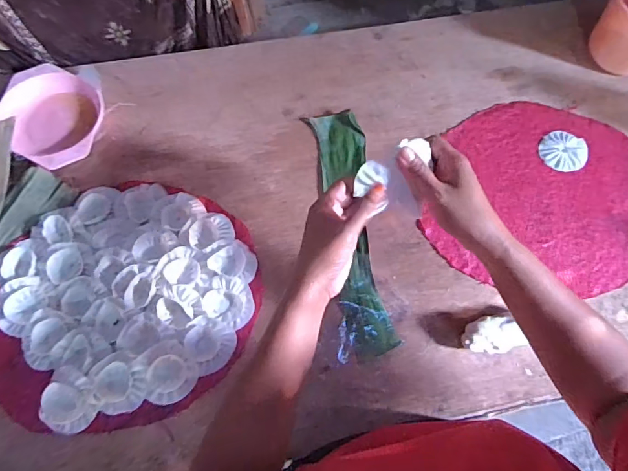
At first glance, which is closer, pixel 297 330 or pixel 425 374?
pixel 297 330

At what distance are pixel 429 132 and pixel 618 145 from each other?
0.995 ft

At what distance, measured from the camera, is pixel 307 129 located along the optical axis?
697mm

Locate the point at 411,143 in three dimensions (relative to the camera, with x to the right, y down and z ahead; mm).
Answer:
(99, -93, 442)

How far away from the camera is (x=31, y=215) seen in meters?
0.662

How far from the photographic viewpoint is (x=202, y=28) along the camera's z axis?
2.428 ft

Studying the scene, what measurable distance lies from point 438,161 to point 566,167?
1.089ft

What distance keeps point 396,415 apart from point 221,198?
0.380m

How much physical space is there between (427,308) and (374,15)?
0.606 meters

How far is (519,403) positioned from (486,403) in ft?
0.148

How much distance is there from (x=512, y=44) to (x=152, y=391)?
2.518 feet

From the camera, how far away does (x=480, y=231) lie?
0.412m

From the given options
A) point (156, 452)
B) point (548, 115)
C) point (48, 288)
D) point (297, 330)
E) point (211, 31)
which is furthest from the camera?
point (211, 31)

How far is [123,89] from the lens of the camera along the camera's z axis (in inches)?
28.63

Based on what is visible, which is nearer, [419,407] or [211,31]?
[419,407]

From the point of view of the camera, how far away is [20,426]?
0.566 meters

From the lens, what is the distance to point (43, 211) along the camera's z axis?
665 mm

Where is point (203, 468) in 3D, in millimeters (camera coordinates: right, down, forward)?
(-98, 210, 409)

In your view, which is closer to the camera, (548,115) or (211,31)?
(548,115)

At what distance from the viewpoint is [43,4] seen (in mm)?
689

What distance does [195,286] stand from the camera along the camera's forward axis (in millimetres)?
606

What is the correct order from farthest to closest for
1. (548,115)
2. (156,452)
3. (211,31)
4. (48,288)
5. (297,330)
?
(211,31), (548,115), (48,288), (156,452), (297,330)

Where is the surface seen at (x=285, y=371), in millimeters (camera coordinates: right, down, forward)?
(-25, 127, 416)
